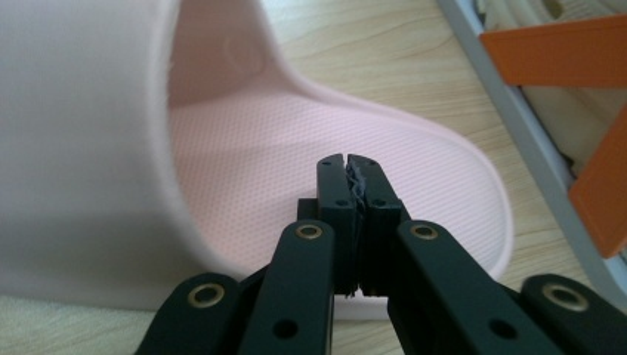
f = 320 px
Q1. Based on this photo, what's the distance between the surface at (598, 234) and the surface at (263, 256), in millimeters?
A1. 171 millimeters

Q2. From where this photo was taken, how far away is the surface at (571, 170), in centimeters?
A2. 18.0 centimeters

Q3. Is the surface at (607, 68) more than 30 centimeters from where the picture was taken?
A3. no

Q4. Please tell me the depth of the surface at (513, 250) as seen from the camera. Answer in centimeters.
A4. 16.7 centimeters

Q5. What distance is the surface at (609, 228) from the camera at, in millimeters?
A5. 158 millimeters

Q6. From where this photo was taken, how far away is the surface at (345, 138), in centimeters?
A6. 16.0 centimeters

